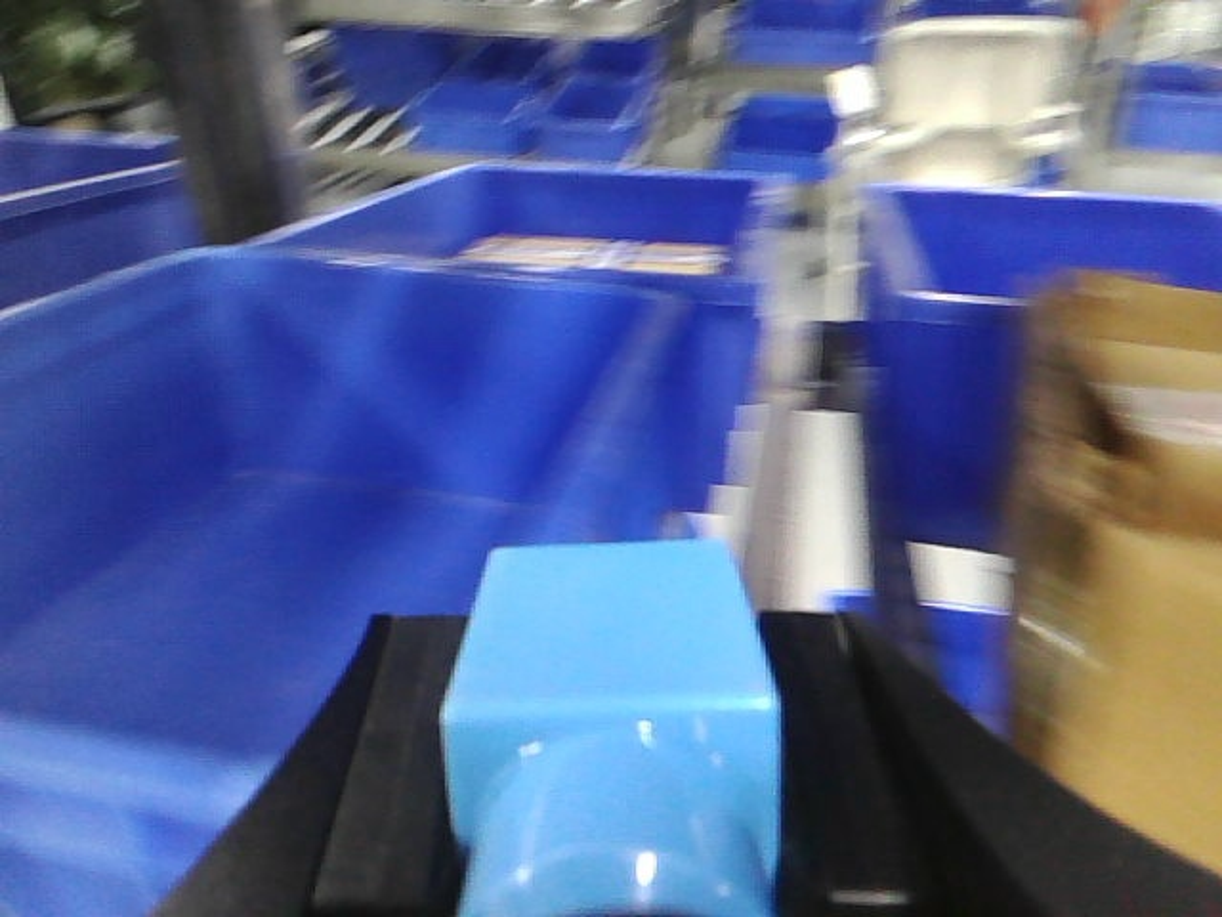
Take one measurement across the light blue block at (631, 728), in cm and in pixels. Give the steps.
Real span ≈ 3.0 cm
Edges: (443, 728), (779, 728)
Span in the image = 779 - 443 = 336 px
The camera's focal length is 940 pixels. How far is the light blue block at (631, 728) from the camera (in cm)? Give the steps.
Depth = focal length * real span / span in the image = 940 * 3.0 / 336 = 8.4 cm
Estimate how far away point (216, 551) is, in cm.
54.8
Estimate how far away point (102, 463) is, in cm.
51.3
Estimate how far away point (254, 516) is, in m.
0.58
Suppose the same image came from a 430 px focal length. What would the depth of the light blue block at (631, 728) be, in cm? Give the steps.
Depth = focal length * real span / span in the image = 430 * 3.0 / 336 = 3.8 cm
